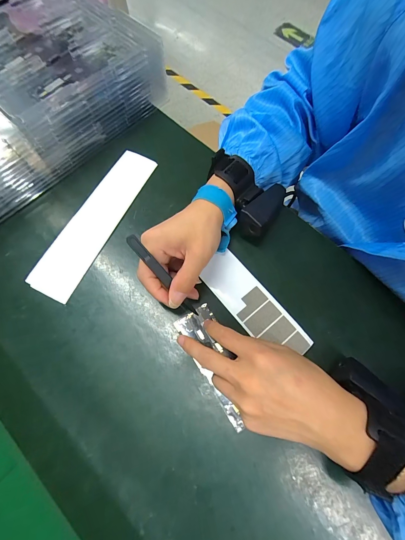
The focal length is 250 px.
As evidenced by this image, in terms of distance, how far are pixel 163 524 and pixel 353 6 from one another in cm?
47.5

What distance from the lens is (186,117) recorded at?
1.355 metres

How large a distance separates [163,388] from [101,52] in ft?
1.402

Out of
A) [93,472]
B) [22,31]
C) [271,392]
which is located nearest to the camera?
[271,392]

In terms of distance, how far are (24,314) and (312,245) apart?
1.139 feet

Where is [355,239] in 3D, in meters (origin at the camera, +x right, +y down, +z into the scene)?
(0.188, -0.038, 0.311)

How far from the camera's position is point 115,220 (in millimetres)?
320

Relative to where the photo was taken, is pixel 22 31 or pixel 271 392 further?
pixel 22 31

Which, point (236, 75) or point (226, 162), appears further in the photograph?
point (236, 75)

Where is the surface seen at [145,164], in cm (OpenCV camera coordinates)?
(-7.8, -14.6, 34.9)

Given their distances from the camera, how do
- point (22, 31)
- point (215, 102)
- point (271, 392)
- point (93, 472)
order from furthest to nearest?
point (215, 102) > point (22, 31) > point (93, 472) > point (271, 392)

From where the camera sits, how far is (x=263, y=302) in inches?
11.15

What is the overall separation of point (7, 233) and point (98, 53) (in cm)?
26.3

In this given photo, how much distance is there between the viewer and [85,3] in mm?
359

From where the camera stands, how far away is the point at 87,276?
0.970 ft

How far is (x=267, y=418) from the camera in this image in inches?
7.99

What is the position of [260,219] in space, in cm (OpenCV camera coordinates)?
(6.3, -5.5, 27.5)

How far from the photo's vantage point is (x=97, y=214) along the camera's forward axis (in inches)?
12.61

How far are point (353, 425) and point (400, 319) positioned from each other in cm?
16.0

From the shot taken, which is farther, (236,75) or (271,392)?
(236,75)

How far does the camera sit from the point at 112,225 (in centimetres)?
31.8

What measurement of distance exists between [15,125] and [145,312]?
26.3 centimetres

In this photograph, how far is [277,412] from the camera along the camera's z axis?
0.655ft
